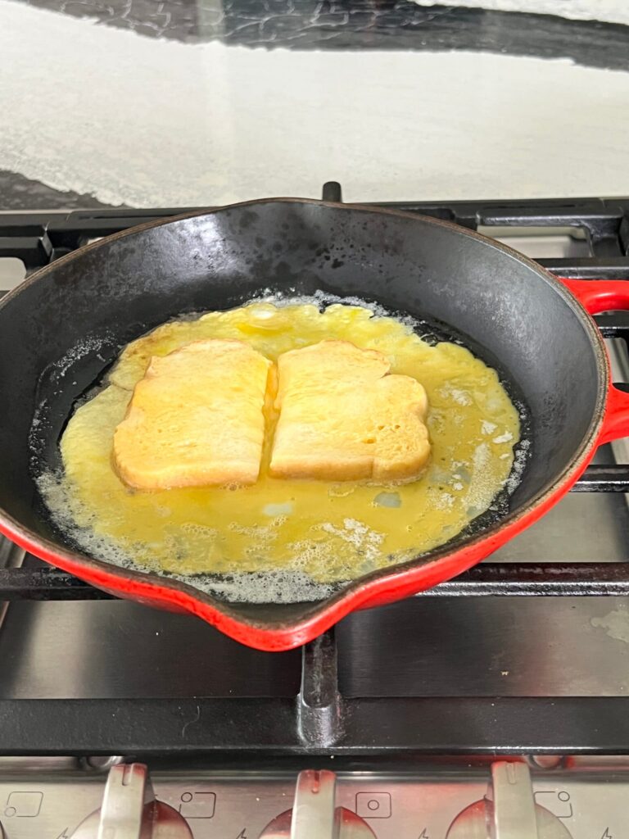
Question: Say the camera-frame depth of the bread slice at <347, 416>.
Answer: Approx. 595mm

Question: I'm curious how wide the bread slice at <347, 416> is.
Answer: Approx. 75mm

